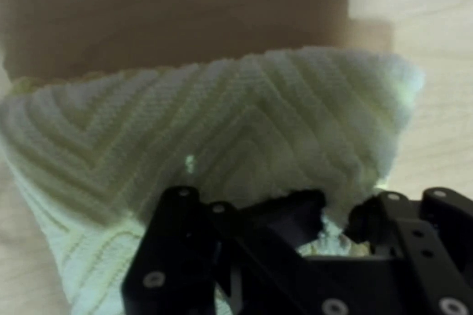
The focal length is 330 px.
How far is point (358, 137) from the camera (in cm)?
13.3
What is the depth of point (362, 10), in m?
0.154
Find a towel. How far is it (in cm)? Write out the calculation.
Position in the image: (253, 127)
Edge pixels: (26, 201), (392, 161)
Apparent size = √((392 - 26)² + (201 - 161)²) = 368 px
Physical size ≈ 14.9 cm
Depth = focal length · physical size / apparent size = 330 · 14.9 / 368 = 13.4 cm
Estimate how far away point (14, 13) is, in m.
0.140
